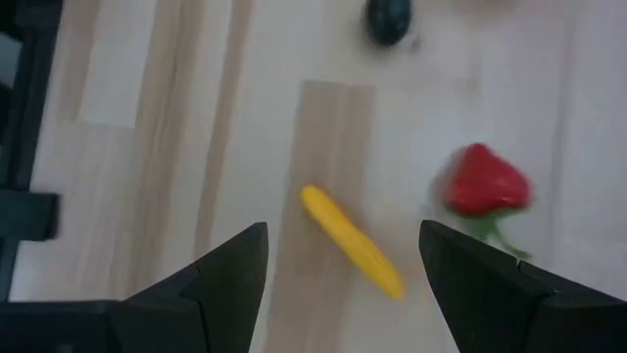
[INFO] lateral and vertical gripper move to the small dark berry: 24mm to the right, then 73mm up
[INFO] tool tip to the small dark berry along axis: 69mm
